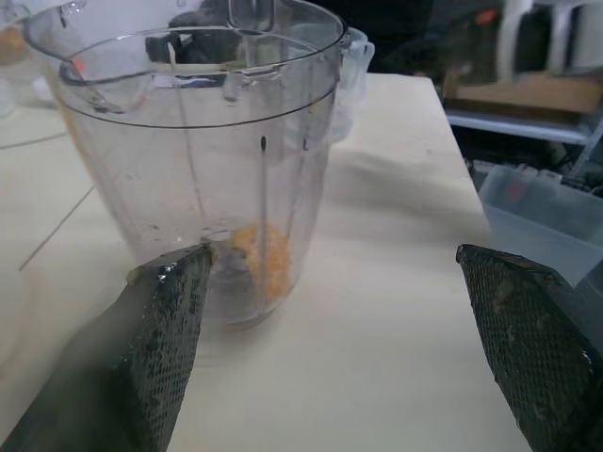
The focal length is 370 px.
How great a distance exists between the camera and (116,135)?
0.125 metres

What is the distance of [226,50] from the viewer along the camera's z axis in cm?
20.9

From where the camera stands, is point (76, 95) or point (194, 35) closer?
point (76, 95)

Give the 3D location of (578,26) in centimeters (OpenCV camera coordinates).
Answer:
(19.6, -14.2, 25.8)

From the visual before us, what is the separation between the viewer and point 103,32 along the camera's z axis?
0.170 meters

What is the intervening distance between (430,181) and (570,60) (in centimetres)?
15.9

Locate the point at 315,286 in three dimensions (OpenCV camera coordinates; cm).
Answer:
(1.0, 4.5, 27.7)

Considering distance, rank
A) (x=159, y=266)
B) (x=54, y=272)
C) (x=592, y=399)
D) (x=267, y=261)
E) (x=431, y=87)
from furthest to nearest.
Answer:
(x=431, y=87) → (x=54, y=272) → (x=267, y=261) → (x=159, y=266) → (x=592, y=399)

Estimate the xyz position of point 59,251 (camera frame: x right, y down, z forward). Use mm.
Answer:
(-195, 20, 296)

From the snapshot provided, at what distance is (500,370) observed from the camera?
0.261 ft

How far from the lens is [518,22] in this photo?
0.885 ft

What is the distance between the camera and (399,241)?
31.9 centimetres

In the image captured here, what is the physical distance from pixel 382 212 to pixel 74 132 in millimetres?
268

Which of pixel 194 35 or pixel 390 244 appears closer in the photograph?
pixel 194 35

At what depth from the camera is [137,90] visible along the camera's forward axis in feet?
0.363

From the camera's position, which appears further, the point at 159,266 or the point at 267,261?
the point at 267,261

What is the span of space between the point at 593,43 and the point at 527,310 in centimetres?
28.6

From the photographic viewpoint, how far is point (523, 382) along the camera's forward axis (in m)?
0.071

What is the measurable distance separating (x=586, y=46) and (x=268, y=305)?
0.285 m

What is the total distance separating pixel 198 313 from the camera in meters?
0.088

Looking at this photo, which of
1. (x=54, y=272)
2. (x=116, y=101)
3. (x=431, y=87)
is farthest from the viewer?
(x=431, y=87)

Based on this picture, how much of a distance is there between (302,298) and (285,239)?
0.100 m

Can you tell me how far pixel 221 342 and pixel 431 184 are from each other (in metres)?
0.270
